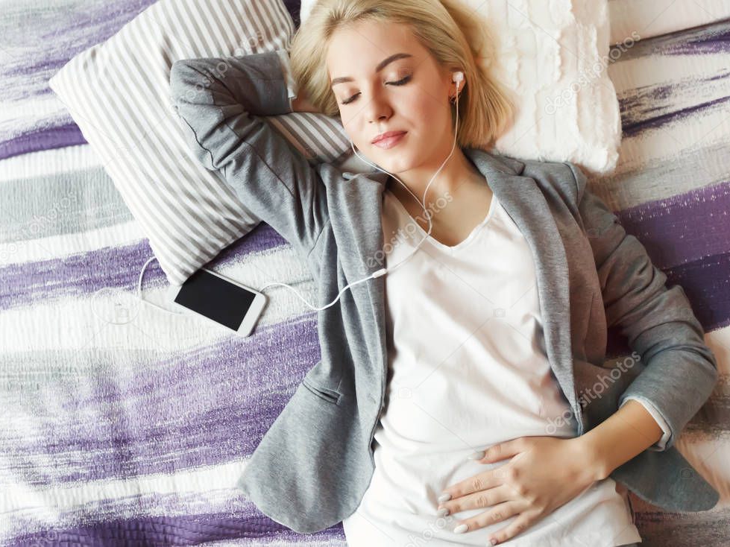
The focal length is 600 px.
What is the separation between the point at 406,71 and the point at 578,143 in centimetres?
39

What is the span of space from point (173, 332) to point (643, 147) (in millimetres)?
1111

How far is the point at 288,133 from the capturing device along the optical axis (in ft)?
4.18

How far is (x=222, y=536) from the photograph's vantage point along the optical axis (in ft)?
4.11

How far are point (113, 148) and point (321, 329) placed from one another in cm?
57

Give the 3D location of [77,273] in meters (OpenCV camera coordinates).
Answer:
(-0.64, 0.00, 1.33)

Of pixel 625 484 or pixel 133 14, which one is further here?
pixel 133 14

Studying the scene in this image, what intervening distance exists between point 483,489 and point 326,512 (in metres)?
0.31

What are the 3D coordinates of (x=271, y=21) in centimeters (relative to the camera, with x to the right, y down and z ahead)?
(-20, -54, 130)

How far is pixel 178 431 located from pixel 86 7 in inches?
40.4

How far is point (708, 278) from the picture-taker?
4.16ft

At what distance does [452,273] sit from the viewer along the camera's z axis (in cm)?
115

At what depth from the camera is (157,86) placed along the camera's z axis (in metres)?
1.23

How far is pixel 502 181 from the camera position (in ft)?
4.01

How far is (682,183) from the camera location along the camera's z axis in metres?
1.30

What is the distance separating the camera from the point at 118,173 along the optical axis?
1.26m

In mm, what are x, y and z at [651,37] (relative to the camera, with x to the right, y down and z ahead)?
(657, -541, 1380)

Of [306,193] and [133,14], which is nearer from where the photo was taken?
[306,193]

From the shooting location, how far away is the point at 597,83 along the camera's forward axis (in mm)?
1245

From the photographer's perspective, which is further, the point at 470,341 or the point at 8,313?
the point at 8,313

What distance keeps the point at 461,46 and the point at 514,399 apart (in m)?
0.71
